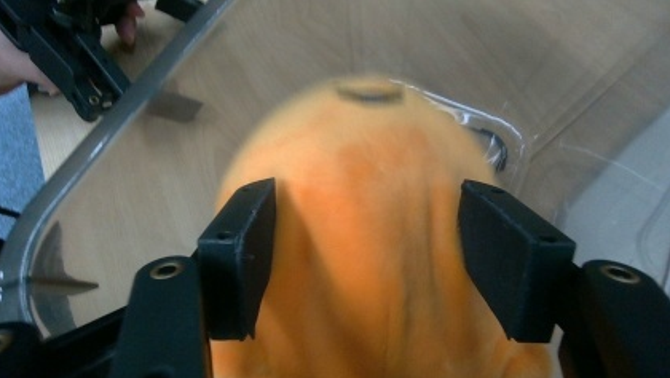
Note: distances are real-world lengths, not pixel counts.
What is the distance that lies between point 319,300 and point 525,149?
19.5cm

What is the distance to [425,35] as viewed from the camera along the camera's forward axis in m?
0.28

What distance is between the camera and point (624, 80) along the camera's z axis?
24.8 cm

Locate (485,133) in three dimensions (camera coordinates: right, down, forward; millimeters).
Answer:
(105, -39, 241)

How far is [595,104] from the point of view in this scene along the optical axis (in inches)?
9.56

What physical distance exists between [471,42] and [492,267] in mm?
240

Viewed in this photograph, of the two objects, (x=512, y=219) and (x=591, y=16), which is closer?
(x=512, y=219)

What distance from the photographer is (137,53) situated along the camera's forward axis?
0.30 meters

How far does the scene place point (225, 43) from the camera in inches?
11.56

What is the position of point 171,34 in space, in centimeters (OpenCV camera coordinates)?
(-14.4, -13.6, 30.3)

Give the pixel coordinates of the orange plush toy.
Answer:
(370,238)

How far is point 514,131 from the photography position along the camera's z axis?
24.0cm

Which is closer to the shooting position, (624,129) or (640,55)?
(624,129)

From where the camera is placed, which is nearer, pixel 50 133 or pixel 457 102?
pixel 457 102

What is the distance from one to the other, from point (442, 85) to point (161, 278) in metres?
0.24

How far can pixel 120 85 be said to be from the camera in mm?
219

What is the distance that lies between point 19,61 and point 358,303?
0.840 feet

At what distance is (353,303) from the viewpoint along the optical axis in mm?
105
